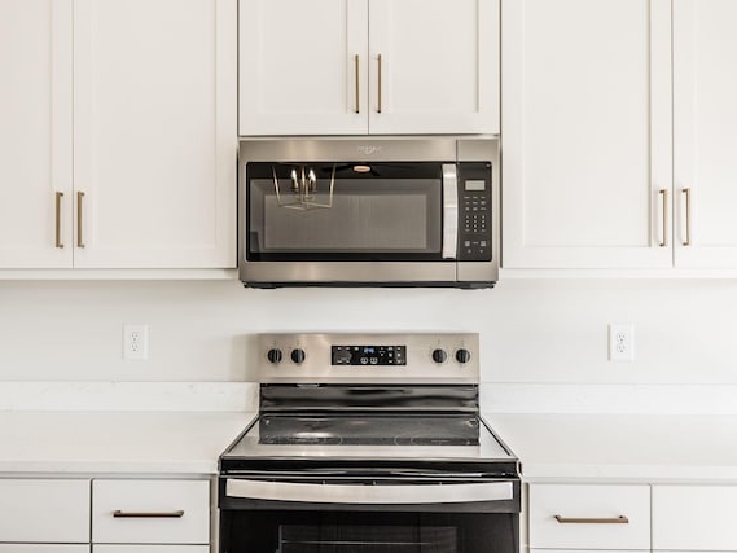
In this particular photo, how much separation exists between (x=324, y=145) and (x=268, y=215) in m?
0.24

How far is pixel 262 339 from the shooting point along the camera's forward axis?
6.43 ft

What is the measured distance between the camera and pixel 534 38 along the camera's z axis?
5.57ft

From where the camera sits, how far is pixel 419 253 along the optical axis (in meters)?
1.67

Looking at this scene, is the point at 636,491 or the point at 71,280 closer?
the point at 636,491

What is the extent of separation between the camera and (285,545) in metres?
1.43

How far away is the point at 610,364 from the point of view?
1.99 metres

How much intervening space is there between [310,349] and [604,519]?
944 millimetres

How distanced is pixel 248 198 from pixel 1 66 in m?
0.78

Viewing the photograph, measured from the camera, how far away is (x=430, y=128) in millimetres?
1703

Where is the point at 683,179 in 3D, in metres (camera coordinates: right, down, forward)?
(0.84, -0.26, 1.68)

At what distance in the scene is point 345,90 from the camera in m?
1.71

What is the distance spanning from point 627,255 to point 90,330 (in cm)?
165

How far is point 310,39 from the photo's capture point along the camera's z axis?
171 centimetres

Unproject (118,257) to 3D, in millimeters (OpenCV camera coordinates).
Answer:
(-684, -53, 1725)

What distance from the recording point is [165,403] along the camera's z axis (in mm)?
2005

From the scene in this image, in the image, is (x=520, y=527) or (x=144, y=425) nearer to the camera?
(x=520, y=527)

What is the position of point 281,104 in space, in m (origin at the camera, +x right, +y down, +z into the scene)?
(-0.24, -0.47, 1.72)

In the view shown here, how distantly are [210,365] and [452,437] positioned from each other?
83 cm

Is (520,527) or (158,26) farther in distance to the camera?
(158,26)

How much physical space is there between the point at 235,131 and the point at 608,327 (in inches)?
50.4
